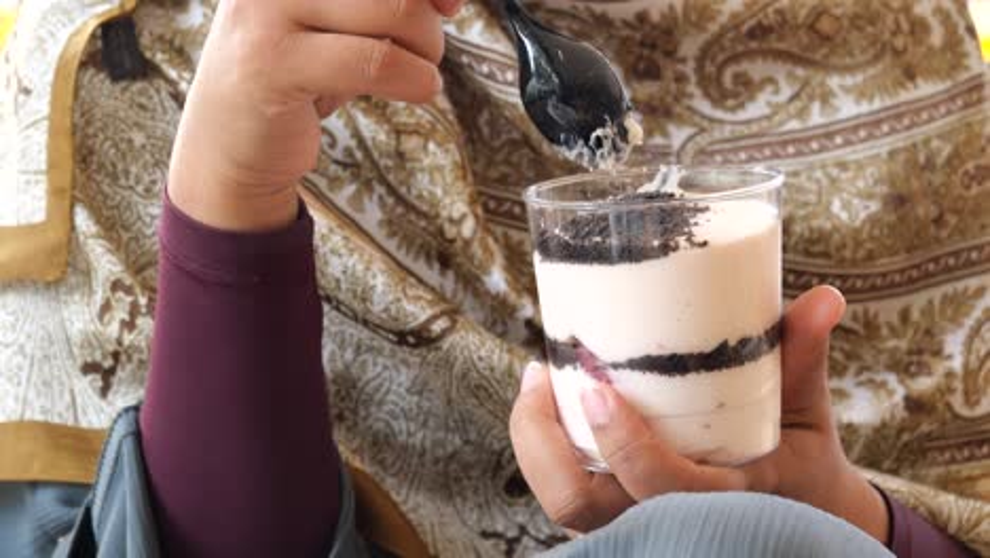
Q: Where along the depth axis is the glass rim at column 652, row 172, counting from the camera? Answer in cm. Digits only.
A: 51.1
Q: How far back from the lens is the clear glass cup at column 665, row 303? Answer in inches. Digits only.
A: 18.6
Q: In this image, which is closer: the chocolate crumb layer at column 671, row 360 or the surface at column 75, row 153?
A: chocolate crumb layer at column 671, row 360
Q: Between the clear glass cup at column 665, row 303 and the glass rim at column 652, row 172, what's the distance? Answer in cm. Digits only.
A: 5.5
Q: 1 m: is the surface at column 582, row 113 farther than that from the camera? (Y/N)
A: N
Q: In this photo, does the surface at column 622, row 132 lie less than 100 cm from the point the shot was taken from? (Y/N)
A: Y
